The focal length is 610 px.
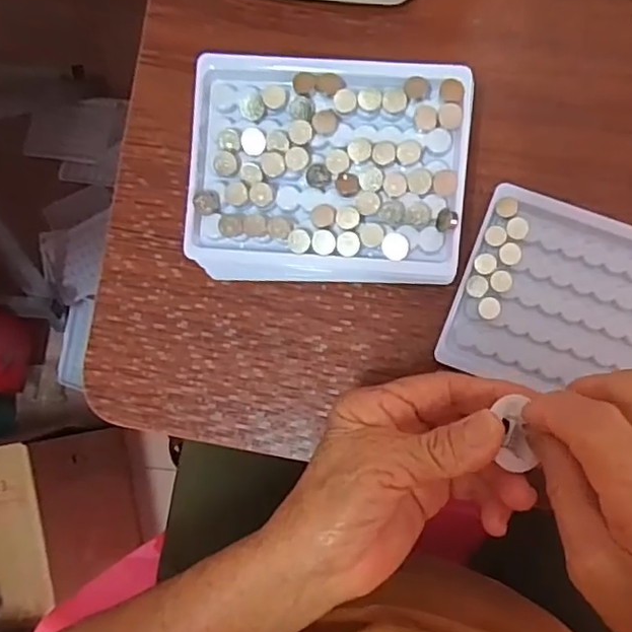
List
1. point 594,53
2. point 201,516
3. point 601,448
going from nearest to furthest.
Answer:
point 601,448 < point 594,53 < point 201,516

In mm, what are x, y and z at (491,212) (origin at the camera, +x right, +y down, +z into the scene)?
(91, -52, 315)

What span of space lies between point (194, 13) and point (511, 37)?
0.173m

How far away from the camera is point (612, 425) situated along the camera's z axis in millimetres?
204

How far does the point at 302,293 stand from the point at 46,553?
518mm

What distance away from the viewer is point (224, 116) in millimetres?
312

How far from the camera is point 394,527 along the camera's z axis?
0.265 meters

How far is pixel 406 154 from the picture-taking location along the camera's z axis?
0.957 ft

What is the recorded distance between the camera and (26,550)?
0.674m

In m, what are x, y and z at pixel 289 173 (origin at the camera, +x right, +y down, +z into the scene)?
(-0.011, -0.066, 0.302)

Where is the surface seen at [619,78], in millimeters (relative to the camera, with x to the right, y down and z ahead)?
(161, -123, 325)

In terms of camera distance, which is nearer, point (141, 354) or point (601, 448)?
point (601, 448)

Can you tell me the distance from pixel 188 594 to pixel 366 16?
310 mm

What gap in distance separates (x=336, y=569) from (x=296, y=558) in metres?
0.018

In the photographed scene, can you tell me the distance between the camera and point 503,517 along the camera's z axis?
0.862 feet

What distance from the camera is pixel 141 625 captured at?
284 millimetres

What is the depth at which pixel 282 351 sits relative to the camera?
33.8 cm

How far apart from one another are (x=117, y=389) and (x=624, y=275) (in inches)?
10.97

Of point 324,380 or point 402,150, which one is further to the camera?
point 324,380

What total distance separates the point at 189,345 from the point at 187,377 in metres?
0.018

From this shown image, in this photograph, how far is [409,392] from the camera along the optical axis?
0.903ft

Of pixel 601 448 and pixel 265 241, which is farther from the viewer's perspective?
pixel 265 241

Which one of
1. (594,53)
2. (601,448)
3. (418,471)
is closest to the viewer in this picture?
(601,448)
